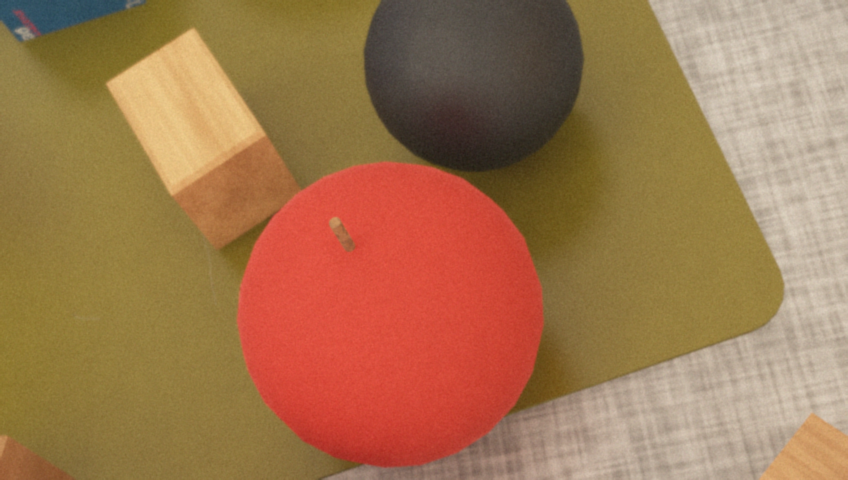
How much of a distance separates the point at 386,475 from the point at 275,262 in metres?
0.068

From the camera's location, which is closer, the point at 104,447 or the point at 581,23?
the point at 104,447

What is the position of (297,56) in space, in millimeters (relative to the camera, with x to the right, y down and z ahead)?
(-39, -56, 361)

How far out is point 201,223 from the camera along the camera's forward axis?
0.320 metres

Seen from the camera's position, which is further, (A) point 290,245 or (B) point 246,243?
(B) point 246,243

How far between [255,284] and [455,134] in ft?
0.214

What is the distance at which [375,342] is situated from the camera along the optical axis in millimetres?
239

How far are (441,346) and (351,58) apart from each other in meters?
0.140

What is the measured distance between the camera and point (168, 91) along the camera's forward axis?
0.322 m

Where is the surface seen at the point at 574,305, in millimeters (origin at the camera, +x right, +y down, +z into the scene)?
(38, 16, 298)

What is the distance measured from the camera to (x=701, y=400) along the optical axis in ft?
0.916

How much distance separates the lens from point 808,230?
294 mm

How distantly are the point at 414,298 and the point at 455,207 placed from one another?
0.080ft

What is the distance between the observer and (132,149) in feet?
1.179

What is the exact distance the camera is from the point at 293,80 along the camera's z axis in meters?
0.357

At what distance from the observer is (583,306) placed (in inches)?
11.70

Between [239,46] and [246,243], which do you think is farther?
[239,46]
